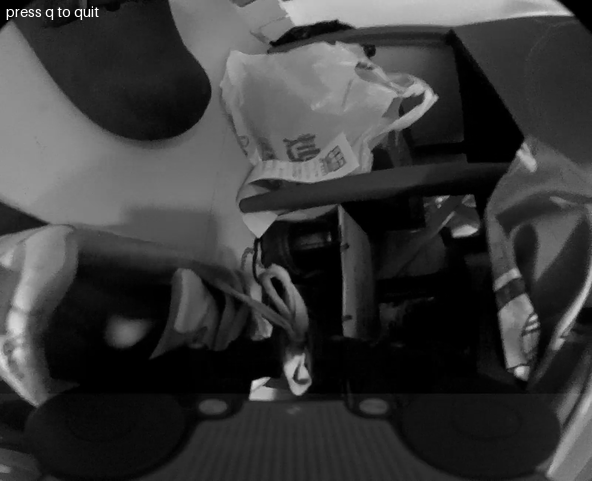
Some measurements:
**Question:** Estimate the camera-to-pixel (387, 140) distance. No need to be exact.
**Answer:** Pixel (387, 140) sits about 16 in away.

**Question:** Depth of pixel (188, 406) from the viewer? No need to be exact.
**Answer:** Depth: 2 in.

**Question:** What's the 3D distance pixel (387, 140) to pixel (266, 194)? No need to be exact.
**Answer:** Straight line: 9 in.

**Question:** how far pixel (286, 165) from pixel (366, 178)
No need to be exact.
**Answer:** 4 in or so.

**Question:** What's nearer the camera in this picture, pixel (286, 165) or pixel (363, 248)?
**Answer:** Pixel (286, 165) is closer to the camera.

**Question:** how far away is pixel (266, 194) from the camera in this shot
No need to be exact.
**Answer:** The camera is 13 in from pixel (266, 194).

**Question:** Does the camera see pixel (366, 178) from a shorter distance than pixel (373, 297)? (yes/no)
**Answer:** yes

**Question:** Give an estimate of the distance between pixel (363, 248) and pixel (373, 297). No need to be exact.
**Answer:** About 4 in.

